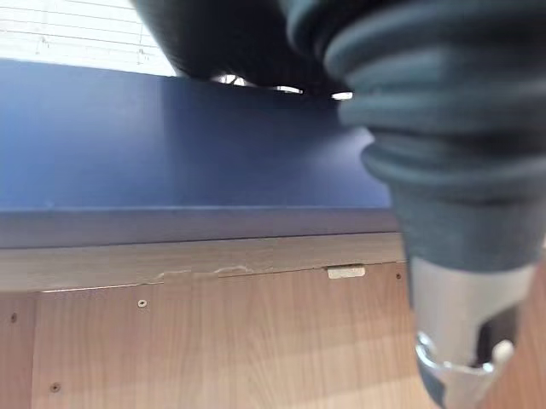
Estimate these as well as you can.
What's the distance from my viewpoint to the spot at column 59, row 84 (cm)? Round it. About 7 cm from the camera.
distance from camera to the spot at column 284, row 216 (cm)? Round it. I'd say 7 cm.
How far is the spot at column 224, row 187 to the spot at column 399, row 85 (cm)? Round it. Looks like 5 cm.
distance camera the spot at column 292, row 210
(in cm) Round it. Somewhere near 7 cm.
